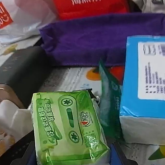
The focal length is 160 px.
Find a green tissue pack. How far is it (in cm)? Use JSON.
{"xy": [68, 131], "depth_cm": 11.6}
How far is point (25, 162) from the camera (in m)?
0.088
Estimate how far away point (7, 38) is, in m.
0.541
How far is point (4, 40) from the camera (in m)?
0.551
